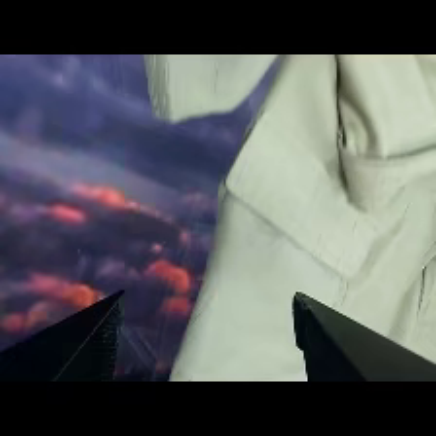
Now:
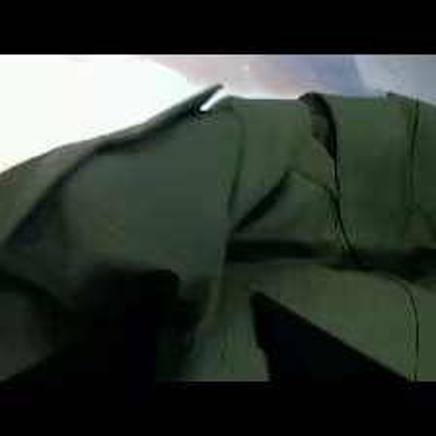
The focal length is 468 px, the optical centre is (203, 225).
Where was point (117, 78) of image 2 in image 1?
out of view
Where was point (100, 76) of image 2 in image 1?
out of view
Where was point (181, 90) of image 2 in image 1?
out of view
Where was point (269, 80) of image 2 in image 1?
out of view
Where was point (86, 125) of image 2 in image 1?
out of view
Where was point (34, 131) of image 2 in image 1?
out of view
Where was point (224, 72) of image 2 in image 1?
out of view
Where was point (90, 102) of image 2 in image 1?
out of view
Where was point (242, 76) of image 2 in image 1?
out of view
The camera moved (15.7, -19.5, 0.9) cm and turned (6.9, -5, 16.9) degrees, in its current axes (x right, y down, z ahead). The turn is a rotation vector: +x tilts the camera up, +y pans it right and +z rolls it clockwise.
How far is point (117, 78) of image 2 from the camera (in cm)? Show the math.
Match in image 1: out of view, so can't triangulate
Depth: about 27.7 cm
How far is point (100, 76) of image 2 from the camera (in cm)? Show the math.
Match in image 1: out of view, so can't triangulate
Depth: about 27.2 cm
